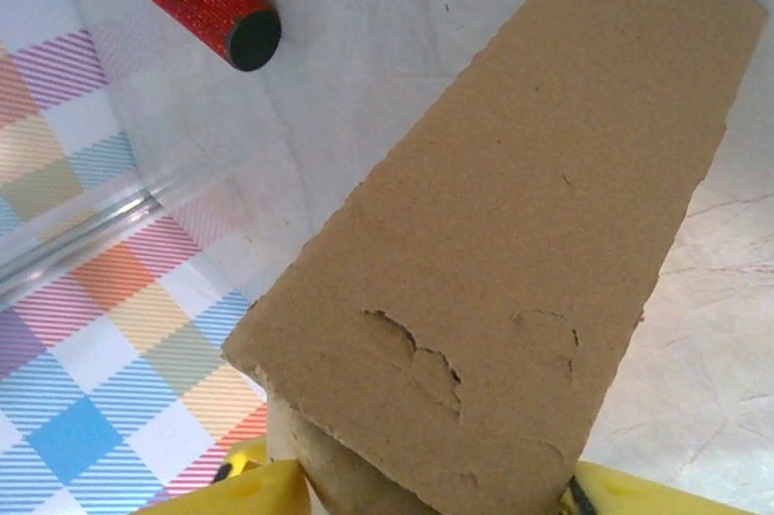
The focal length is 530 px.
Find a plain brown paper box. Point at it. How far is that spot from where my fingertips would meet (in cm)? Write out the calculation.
Where the fingertips would meet: pixel (431, 488), depth: about 9.3 cm
Plain brown paper box: pixel (436, 348), depth: about 8.6 cm
Forward = object depth - fingertip depth = 8.6 - 9.3 = -0.7 cm
Right of the fingertips: about 0.1 cm
Down from the fingertips: about -2.6 cm
Total distance = sqrt(forward^2 + right^2 + down^2) = sqrt((-0.7)^2 + 0.1^2 + (-2.6)^2) = 2.7 cm
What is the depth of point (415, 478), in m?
0.078
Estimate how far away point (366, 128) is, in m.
0.308
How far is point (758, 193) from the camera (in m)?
0.175
